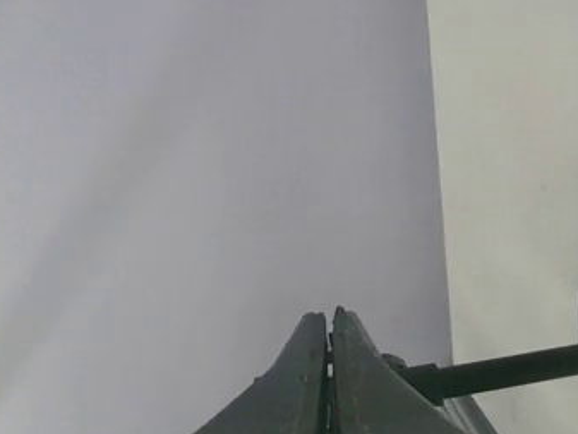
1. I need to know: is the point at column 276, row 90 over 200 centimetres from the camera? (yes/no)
no
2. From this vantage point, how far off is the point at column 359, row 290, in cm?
85.1 centimetres
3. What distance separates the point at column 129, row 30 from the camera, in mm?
777 millimetres
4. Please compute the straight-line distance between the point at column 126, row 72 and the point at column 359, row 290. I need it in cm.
38.4 centimetres
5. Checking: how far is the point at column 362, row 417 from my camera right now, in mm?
84 millimetres
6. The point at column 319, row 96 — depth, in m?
0.801 metres
